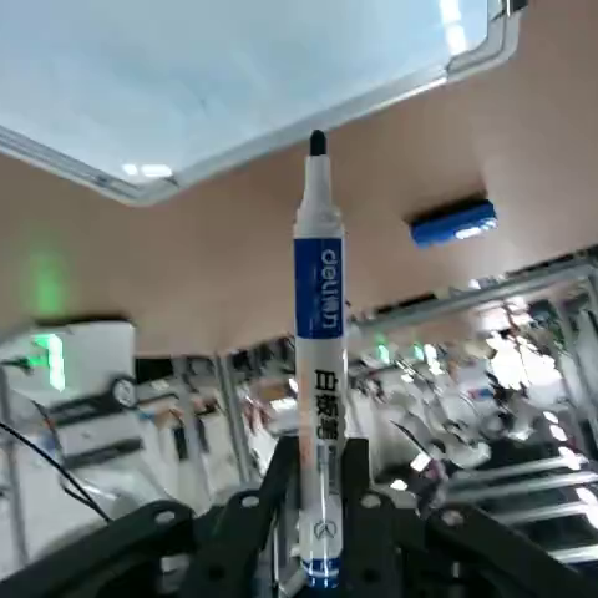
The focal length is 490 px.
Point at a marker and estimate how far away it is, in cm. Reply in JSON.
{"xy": [319, 227], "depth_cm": 12.9}
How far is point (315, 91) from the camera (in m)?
0.31
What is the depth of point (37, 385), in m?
0.71
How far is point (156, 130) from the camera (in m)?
0.31
